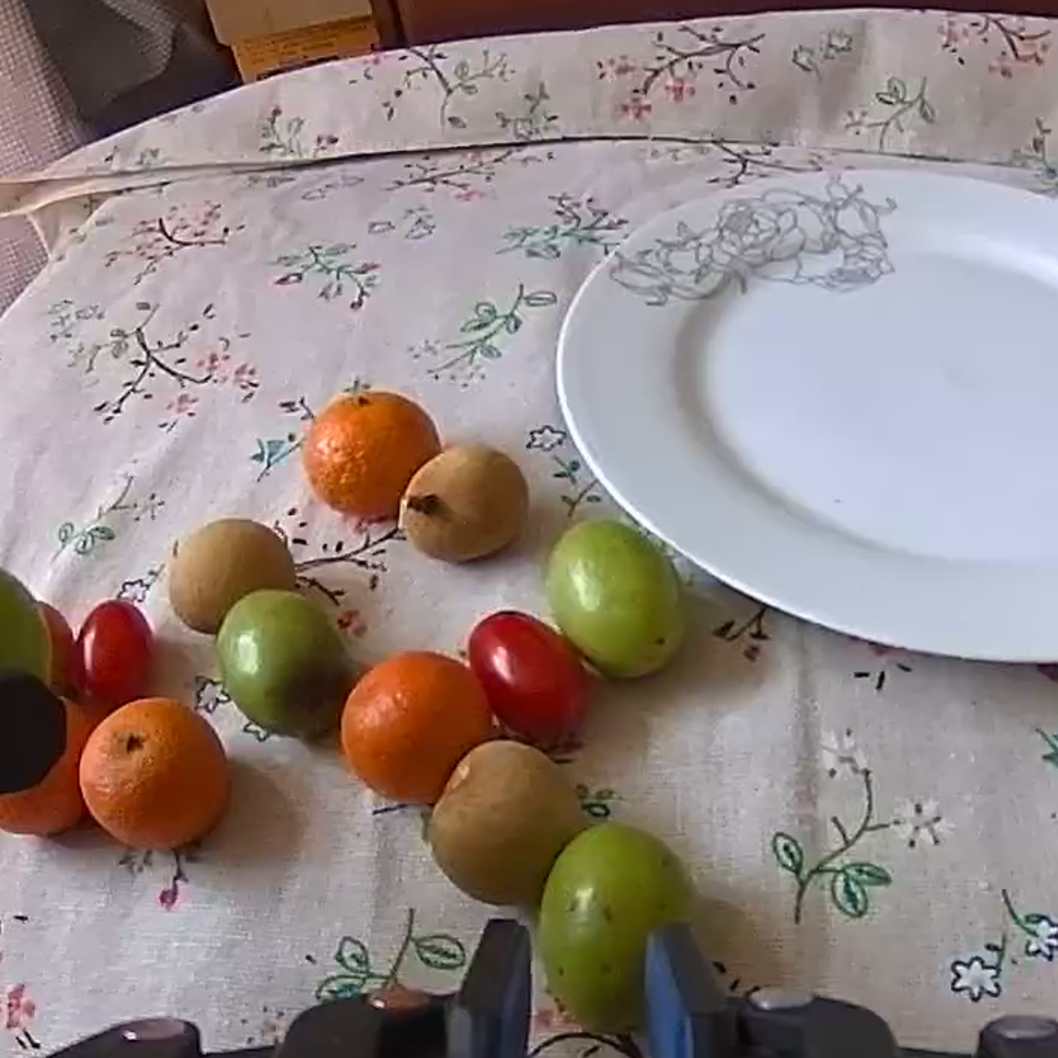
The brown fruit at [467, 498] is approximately 30 millimetres in width.
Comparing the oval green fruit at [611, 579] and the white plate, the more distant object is the white plate.
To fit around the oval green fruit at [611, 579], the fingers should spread 34 millimetres.
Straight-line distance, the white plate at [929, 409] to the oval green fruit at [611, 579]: 109 millimetres.
